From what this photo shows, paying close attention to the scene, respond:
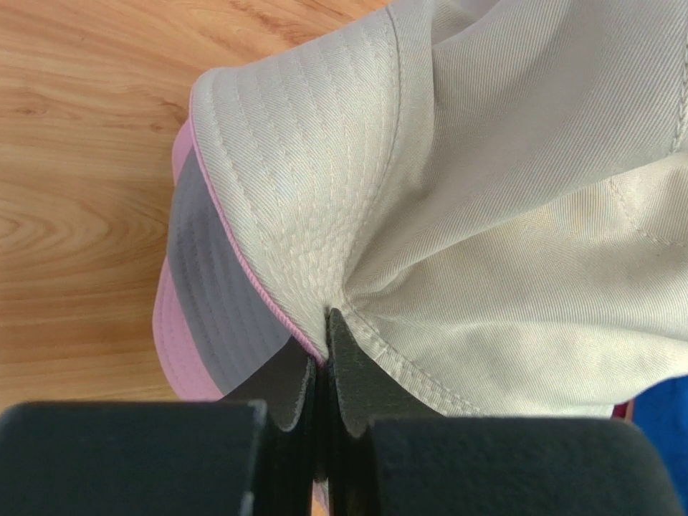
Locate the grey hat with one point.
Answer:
[216,301]

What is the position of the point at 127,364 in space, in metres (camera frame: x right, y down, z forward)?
(-0.131, 0.064, 0.274)

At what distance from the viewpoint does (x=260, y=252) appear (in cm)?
11.2

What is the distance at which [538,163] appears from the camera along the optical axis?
13.7 cm

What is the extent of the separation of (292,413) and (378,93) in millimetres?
98

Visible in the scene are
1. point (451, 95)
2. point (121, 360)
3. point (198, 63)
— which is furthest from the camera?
point (198, 63)

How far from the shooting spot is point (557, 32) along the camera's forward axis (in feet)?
0.46

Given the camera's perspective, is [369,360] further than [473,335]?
No

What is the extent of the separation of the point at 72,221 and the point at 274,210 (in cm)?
21.2

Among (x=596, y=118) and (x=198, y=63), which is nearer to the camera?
(x=596, y=118)

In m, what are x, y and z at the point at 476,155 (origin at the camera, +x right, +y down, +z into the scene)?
(0.041, -0.032, 0.146)

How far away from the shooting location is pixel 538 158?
137mm

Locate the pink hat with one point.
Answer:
(178, 360)

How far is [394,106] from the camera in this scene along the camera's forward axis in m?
0.14

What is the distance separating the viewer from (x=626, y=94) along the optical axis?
130mm

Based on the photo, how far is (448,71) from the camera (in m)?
0.15

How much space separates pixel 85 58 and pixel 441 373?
29.4 cm

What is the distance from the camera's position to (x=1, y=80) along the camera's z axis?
0.26 metres

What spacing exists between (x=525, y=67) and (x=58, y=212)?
0.26m
